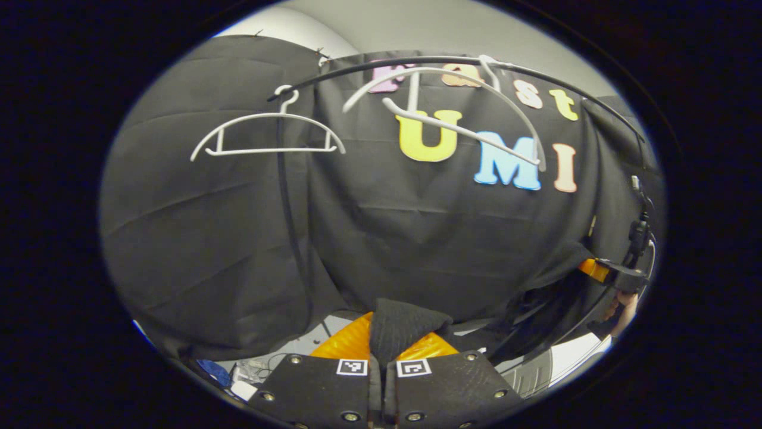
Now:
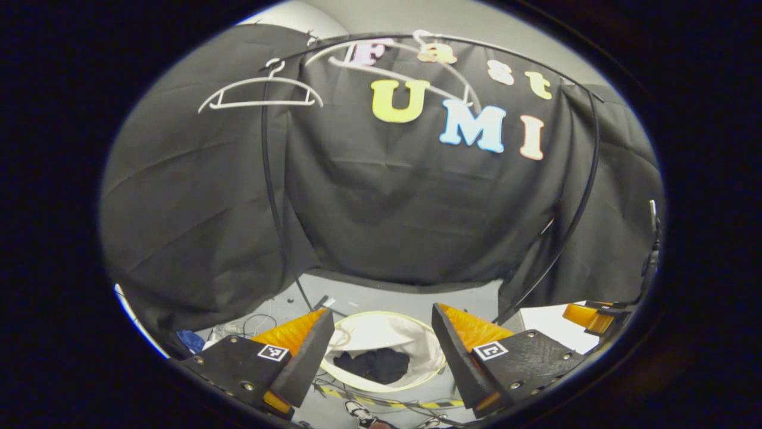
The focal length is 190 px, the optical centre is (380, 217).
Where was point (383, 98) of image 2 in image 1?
[412, 133]
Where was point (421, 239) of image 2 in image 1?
[455, 285]
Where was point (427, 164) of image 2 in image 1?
[461, 209]
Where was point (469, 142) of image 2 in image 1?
[505, 181]
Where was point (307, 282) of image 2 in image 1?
[333, 324]
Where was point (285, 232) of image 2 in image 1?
[310, 278]
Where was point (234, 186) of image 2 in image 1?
[253, 233]
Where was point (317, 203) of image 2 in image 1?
[344, 250]
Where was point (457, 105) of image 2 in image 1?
[490, 140]
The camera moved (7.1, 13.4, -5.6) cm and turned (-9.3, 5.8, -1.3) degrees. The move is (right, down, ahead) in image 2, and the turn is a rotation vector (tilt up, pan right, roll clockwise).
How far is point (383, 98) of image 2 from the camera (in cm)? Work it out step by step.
Same point in image 1: (412, 133)
Lens distortion: too large to triangulate
Depth ~ 83.8 cm
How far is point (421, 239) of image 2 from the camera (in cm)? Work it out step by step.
Same point in image 1: (455, 285)
Lens distortion: too large to triangulate
Depth ~ 114.3 cm
